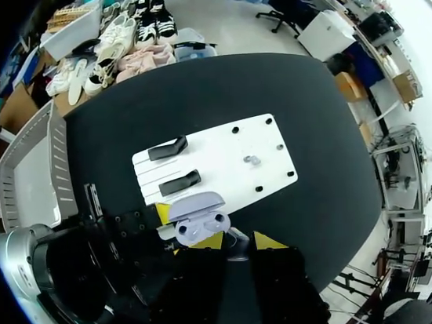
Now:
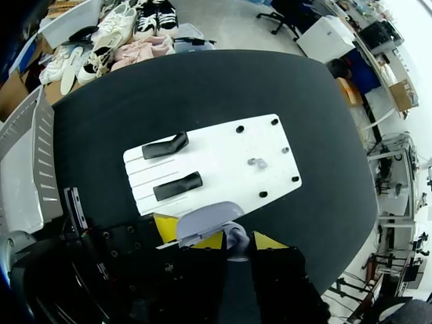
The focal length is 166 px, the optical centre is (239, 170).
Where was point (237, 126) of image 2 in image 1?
[232, 127]
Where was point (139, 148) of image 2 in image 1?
[146, 151]
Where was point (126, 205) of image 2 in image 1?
[136, 200]
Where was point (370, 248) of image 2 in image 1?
[380, 243]
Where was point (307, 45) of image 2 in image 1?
[308, 41]
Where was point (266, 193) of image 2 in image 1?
[261, 188]
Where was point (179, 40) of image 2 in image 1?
[181, 45]
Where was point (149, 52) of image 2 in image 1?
[151, 61]
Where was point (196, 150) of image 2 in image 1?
[195, 150]
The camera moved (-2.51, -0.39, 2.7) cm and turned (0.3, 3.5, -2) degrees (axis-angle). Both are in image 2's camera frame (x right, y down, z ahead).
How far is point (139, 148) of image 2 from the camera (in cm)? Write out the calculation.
Same point in image 1: (146, 151)
Lens distortion: too large to triangulate
Depth by eye ~ 22.2 cm
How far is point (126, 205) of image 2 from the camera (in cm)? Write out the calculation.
Same point in image 1: (136, 200)
Lens distortion: too large to triangulate
Depth by eye ~ 20.9 cm
